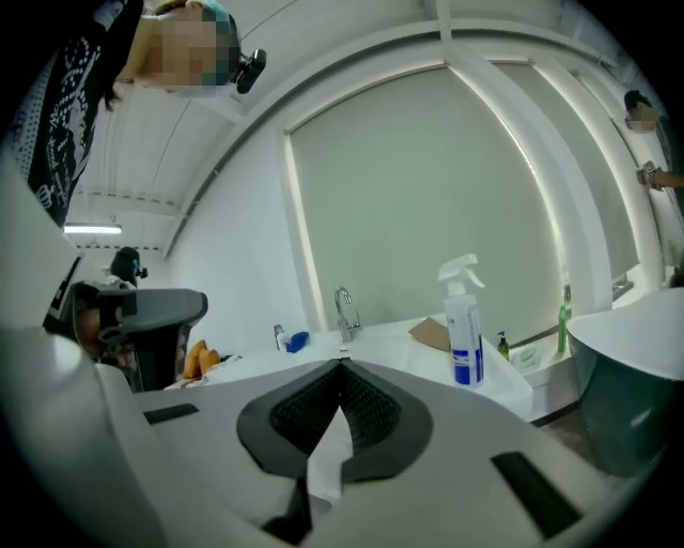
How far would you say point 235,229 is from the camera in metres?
1.184

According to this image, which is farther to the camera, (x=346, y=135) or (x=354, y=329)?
(x=346, y=135)

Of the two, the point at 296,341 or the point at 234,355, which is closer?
the point at 296,341

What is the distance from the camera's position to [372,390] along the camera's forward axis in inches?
2.81

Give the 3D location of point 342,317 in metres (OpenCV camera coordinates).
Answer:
(-0.005, 0.174, 0.708)

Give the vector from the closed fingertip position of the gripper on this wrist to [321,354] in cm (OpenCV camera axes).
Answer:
(-9.5, 29.0, 57.2)

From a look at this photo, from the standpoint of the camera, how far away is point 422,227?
78.5 centimetres

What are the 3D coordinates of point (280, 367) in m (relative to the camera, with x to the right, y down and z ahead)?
(-0.261, 0.367, 0.587)

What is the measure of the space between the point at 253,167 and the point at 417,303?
163.1 centimetres

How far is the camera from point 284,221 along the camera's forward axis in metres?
0.941

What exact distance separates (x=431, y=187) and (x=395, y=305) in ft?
2.263

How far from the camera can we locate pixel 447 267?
0.263 m

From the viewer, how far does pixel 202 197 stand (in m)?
1.598

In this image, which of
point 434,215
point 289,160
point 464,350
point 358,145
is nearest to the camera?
point 464,350

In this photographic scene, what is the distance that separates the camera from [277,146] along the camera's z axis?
100.8 centimetres

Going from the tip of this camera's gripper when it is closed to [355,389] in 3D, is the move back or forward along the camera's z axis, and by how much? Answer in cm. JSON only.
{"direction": "back", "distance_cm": 2.1}

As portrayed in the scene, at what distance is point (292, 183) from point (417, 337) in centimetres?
127.4

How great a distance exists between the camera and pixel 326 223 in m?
1.018

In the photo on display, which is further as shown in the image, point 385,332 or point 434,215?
point 434,215

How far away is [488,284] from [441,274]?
0.678 meters

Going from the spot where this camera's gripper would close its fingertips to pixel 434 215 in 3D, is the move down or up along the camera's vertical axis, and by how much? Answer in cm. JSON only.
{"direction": "up", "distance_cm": 39.2}

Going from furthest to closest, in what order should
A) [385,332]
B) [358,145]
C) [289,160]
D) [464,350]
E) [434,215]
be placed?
1. [289,160]
2. [358,145]
3. [434,215]
4. [385,332]
5. [464,350]

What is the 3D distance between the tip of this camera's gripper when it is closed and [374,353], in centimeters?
53.0

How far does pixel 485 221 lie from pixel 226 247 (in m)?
1.917

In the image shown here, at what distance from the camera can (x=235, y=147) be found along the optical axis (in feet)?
4.163

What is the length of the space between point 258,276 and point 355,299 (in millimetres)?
695

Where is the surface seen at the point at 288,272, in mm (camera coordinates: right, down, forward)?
(-335, -39, 929)
